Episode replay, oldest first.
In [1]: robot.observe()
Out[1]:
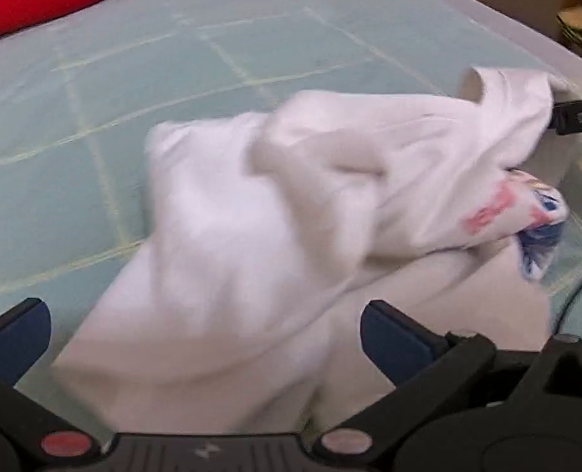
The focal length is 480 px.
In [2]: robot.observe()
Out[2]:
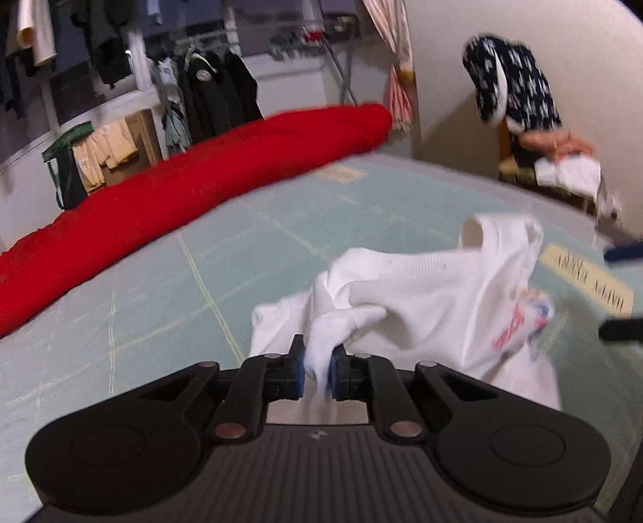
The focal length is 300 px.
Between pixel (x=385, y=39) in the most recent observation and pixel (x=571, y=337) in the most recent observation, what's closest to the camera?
Pixel (x=571, y=337) in the most recent observation is nearer.
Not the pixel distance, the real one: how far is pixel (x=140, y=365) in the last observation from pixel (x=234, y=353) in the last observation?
It's about 11.9 cm.
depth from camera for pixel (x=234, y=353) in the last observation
Close to 28.0 cm.
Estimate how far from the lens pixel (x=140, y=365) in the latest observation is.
Close to 28.1 cm.
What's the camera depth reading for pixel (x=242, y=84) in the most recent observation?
About 166.0 cm.
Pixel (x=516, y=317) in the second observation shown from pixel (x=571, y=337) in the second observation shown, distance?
They're about 16.4 cm apart.
